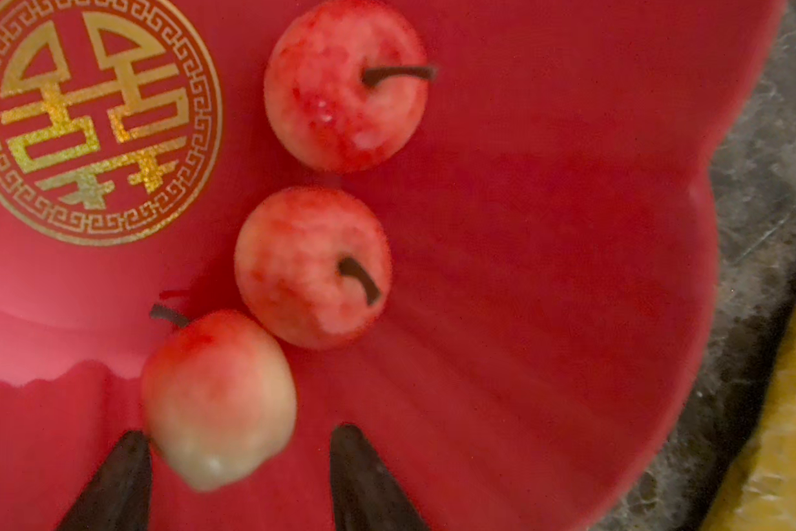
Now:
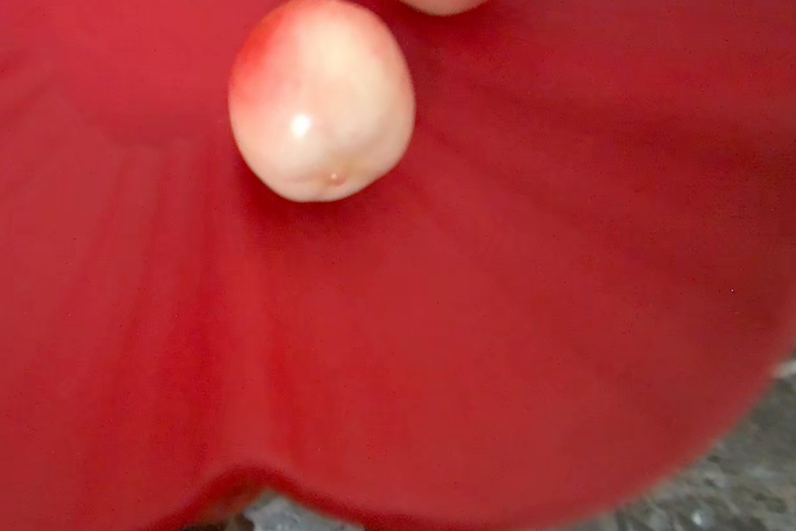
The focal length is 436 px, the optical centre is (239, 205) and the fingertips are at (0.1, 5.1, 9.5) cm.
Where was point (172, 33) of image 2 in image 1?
[45, 282]
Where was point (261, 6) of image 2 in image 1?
[142, 268]
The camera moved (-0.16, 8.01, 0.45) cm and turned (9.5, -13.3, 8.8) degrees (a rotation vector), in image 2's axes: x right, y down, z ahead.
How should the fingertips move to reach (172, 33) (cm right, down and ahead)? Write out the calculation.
Match in image 1: (45, 282)
Lens distortion: small
Corrected for the turn = (45, 282) rotated by (-9.5, 13.3, -8.8) degrees = (169, 372)
Parallax in y = 372 - 33 = 339 px
Pixels from centre = 372 - 205 = 167 px
Depth = (focal length * move down - pixels from centre * move ahead) / parallax = (436 * 8.01 - 167 * 0.45) / 339 = (3492.36 - 75.15) / 339 = 3417.21 / 339 = 10.1 cm
Right of the camera ≈ -1.6 cm
Down from the camera ≈ -3.7 cm
From the fingertips = (right, down, depth) - fingertips = (-1.6, -3.7, 10.1) - (0.1, 5.1, 9.5) = (-1.7, -8.8, 0.6) cm
Is that point where the fingertips would close? no
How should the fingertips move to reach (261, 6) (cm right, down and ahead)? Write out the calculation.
Match in image 1: (142, 268)
Lens distortion: small
Corrected for the turn = (142, 268) rotated by (-9.5, 13.3, -8.8) degrees = (259, 349)
Parallax in y = 349 - 6 = 343 px
Pixels from centre = 349 - 205 = 144 px
Depth = (focal length * move down - pixels from centre * move ahead) / parallax = (436 * 8.01 - 144 * 0.45) / 343 = (3492.36 - 64.8) / 343 = 3427.56 / 343 = 10.0 cm
Right of the camera ≈ 0.5 cm
Down from the camera ≈ -4.3 cm
From the fingertips = (right, down, depth) - fingertips = (0.5, -4.3, 10.0) - (0.1, 5.1, 9.5) = (0.4, -9.4, 0.5) cm
Is that point where the fingertips would close? no
